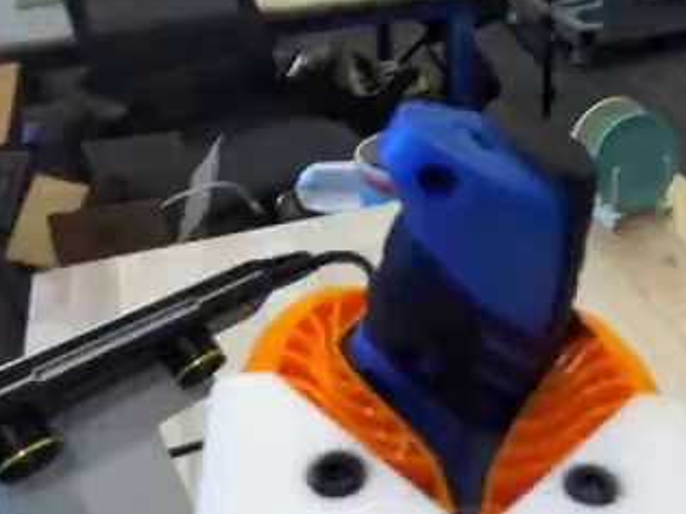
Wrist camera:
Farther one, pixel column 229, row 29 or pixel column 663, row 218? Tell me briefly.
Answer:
Pixel column 229, row 29, it's more distant.
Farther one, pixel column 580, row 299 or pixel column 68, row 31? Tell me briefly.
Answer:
Pixel column 68, row 31, it's more distant.
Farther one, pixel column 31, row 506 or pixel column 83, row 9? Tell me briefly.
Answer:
Pixel column 83, row 9, it's more distant.
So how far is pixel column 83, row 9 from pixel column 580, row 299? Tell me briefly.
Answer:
Approximately 1.7 metres.
